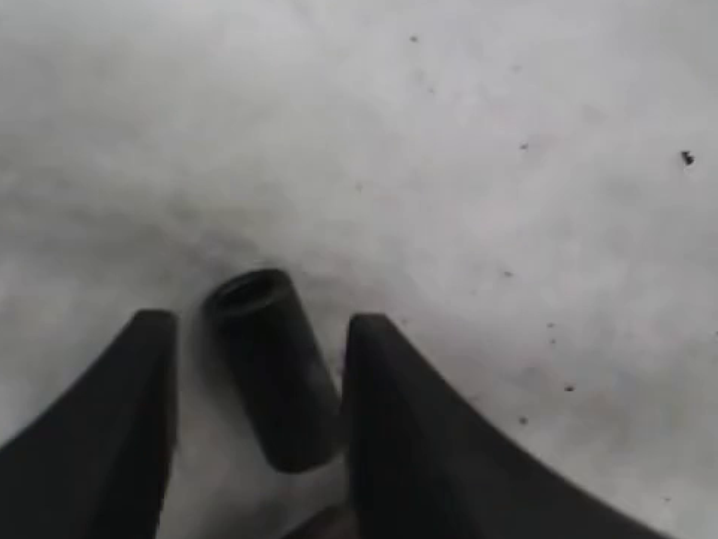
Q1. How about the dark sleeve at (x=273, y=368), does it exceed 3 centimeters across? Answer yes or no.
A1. No

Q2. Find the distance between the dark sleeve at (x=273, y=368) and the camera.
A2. The camera is 13.3 centimeters from the dark sleeve at (x=273, y=368).

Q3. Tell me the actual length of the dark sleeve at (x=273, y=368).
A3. Approximately 3.7 centimeters.

